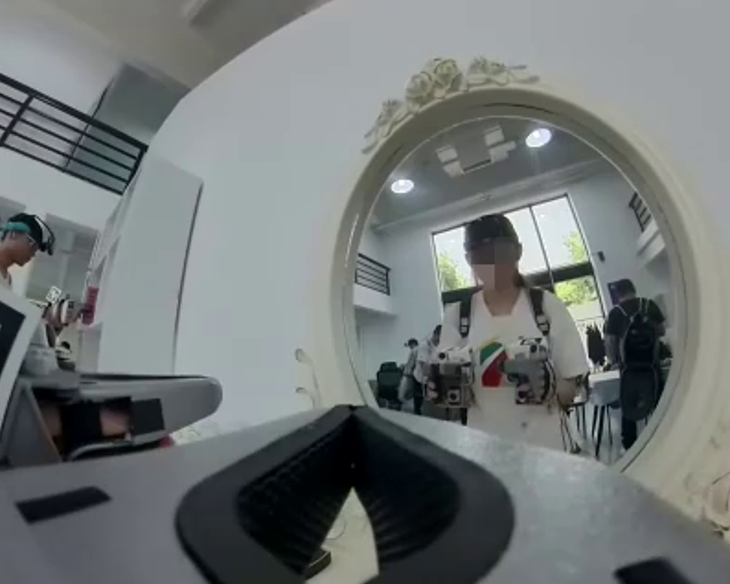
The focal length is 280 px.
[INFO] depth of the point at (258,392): 52.9 cm
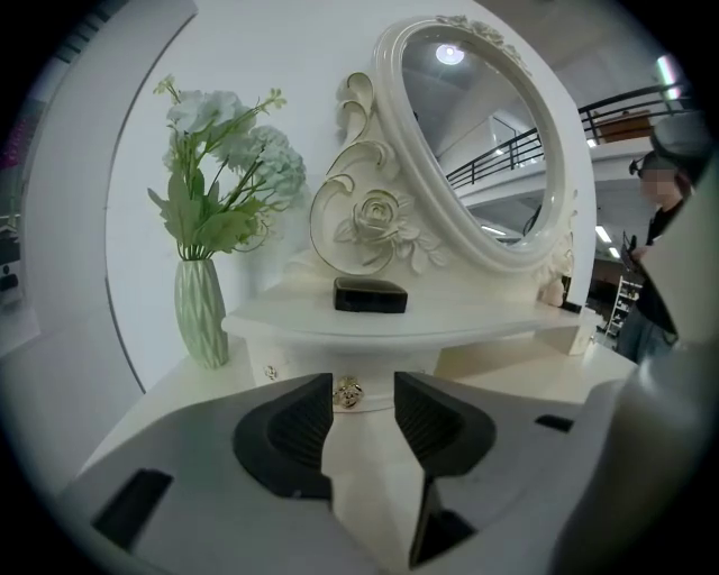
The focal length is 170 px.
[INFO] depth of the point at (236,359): 17.2 cm
